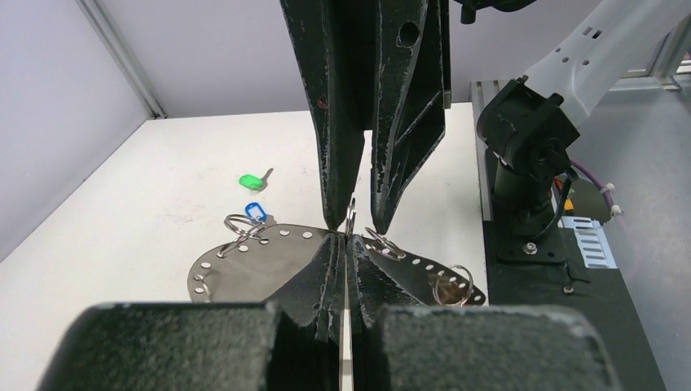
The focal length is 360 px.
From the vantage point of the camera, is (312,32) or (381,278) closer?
(381,278)

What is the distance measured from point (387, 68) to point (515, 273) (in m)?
0.317

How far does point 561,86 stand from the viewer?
33.5 centimetres

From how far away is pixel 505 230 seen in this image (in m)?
0.416

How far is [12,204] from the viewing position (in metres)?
0.548

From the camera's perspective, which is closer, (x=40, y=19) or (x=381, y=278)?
(x=381, y=278)

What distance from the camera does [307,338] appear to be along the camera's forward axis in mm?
45

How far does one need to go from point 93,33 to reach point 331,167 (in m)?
0.798

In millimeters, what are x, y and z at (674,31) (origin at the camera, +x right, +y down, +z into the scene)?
(512, -264, 553)

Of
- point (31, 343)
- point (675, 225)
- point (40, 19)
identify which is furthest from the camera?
point (40, 19)

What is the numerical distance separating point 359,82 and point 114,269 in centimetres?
48.2

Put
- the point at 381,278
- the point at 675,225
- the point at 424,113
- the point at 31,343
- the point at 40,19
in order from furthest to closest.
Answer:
the point at 40,19 → the point at 31,343 → the point at 675,225 → the point at 424,113 → the point at 381,278

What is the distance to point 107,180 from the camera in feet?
2.147

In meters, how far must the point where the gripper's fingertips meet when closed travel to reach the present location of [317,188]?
0.390

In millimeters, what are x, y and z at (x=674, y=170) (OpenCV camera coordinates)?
(414, -36, 445)

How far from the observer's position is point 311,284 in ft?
0.298

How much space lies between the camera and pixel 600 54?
32.0cm

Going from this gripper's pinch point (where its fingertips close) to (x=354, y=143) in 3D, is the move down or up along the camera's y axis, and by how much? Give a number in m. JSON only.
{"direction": "up", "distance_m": 0.045}

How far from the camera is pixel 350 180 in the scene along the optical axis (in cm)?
17.2

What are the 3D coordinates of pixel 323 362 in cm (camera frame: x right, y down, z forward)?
(-0.4, 2.5, 5.5)

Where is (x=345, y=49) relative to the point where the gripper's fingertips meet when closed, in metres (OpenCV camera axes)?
(0.000, -0.088, 0.015)

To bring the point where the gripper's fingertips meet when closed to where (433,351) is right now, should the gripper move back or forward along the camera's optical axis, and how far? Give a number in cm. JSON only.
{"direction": "back", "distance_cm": 11.8}

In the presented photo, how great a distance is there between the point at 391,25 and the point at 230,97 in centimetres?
72.2

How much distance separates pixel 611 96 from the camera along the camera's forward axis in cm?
58.2

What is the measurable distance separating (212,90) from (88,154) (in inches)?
10.81

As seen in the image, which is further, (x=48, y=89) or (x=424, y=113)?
(x=48, y=89)

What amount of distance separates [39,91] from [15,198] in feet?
0.606
